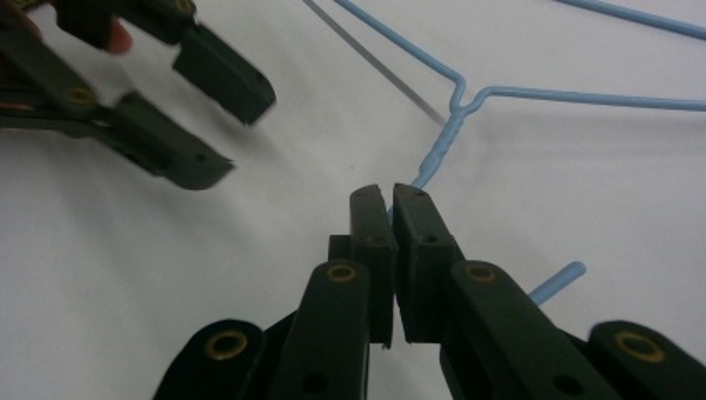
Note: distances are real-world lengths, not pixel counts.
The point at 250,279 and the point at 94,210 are 8.6 centimetres apart.
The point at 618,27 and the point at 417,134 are 12.2 centimetres apart.
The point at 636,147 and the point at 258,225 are 17.3 centimetres apart.
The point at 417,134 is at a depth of 17.1 centimetres.
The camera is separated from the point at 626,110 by 16.8 centimetres.
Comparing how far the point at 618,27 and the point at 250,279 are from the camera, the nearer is the point at 250,279.
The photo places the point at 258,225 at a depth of 16.1 centimetres.
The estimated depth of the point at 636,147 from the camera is 16.1 centimetres.
